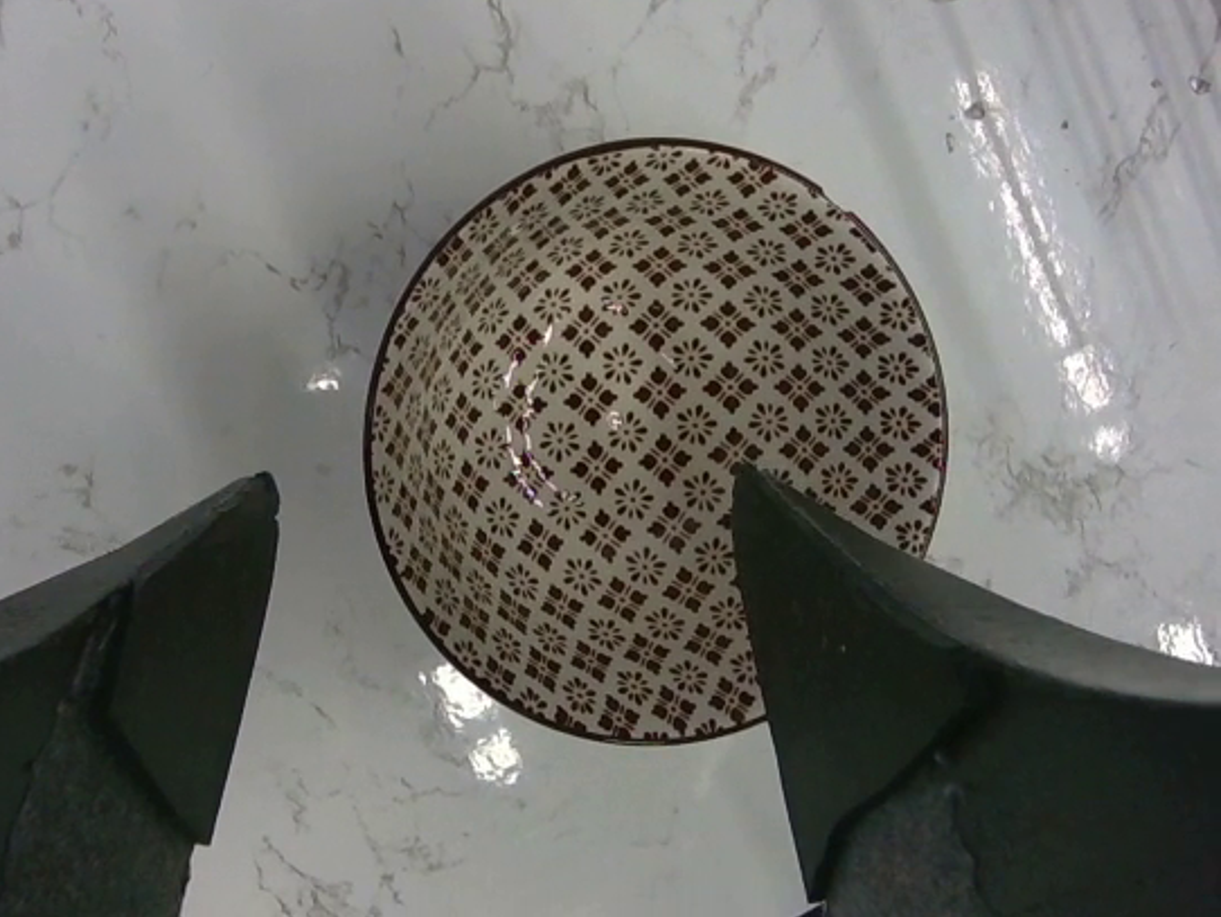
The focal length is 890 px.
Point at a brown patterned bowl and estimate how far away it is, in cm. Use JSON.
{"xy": [652, 314], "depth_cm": 21.5}
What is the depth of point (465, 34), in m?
0.221
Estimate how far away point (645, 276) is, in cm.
20.9
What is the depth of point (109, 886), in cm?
8.8
